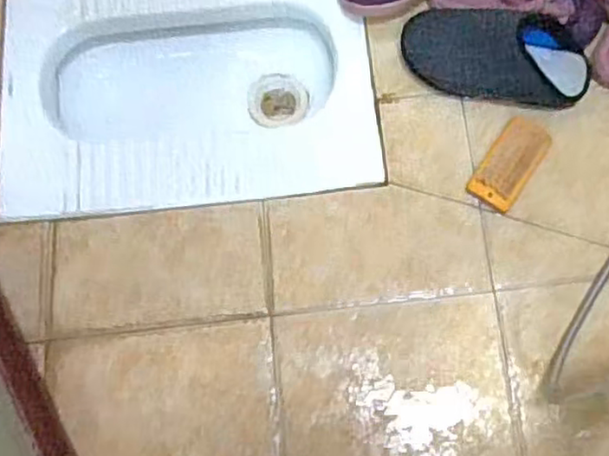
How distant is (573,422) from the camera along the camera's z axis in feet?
2.604

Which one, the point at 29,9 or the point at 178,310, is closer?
the point at 178,310

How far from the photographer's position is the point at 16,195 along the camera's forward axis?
931 millimetres

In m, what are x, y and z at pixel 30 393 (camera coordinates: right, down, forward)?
(-0.318, 0.193, 0.806)

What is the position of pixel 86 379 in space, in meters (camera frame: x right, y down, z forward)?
(-0.276, 0.193, 0.871)

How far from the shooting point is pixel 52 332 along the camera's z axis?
0.890 m

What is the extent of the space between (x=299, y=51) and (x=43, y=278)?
1.745ft

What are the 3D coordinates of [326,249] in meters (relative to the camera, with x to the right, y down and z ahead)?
(0.030, 0.029, 0.902)

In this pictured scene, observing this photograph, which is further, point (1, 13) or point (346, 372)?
point (1, 13)

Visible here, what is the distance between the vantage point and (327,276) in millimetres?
892

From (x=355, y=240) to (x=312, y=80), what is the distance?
0.331m

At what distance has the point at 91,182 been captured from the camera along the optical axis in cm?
93.6

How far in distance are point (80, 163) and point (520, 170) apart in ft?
1.968

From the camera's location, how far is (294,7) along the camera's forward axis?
39.80 inches

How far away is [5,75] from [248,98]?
35.4 cm

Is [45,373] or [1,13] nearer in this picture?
[45,373]

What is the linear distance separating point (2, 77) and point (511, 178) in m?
0.730

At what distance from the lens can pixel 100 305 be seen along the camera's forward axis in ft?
2.944

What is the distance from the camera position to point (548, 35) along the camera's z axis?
0.878 m

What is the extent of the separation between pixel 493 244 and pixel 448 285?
3.25 inches

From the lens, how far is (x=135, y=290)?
89.7 centimetres
